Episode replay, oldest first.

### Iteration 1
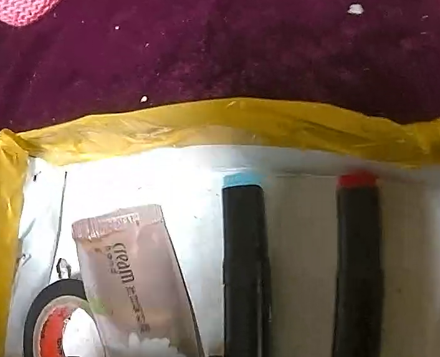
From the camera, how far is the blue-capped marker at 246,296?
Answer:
11.5 cm
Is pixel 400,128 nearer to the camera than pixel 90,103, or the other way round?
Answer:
Pixel 400,128
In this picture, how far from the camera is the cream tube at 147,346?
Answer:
12.0 cm

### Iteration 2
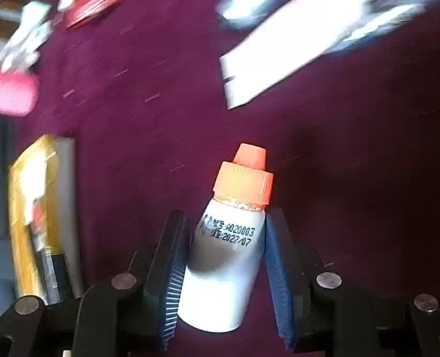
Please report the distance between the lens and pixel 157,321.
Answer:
7.4 cm
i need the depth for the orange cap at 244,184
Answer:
11.9 cm
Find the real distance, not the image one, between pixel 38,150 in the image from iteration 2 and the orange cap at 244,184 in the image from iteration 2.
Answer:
34.4 cm
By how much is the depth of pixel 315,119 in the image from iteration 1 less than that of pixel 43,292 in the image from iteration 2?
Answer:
34.2 cm
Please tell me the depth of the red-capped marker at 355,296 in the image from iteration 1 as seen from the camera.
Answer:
10.0 cm
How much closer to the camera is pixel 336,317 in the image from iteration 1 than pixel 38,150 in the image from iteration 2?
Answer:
26.4 cm
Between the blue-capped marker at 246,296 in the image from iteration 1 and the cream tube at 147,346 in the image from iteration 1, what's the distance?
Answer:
3.9 cm
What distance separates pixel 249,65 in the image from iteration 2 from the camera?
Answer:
18.7 cm
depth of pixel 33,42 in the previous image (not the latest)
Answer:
23.4 cm
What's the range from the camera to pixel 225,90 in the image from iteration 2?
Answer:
20.7 cm
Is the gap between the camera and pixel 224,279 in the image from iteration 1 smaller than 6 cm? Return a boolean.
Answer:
False
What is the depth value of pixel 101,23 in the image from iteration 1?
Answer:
20.7 cm
